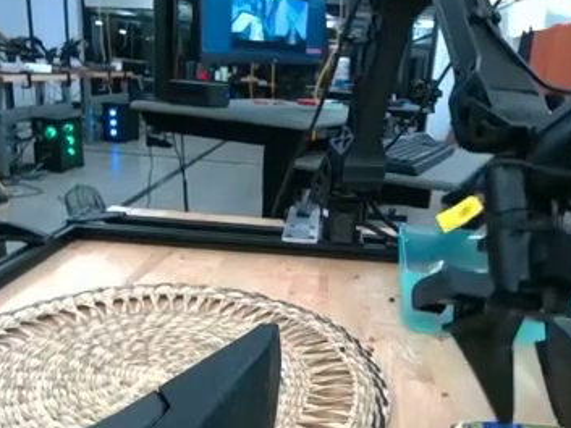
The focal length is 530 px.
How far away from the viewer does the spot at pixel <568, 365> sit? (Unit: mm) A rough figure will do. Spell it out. eighty-eight millimetres
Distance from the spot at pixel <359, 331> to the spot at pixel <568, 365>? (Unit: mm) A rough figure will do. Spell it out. four hundred fifty-three millimetres
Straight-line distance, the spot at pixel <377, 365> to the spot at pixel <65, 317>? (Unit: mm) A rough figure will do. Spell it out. three hundred four millimetres
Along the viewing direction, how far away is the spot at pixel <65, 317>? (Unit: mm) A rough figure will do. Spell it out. five hundred thirty-four millimetres
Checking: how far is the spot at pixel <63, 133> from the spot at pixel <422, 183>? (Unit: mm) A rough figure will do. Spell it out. four thousand seven hundred twenty millimetres
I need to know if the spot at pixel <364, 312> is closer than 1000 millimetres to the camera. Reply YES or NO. YES
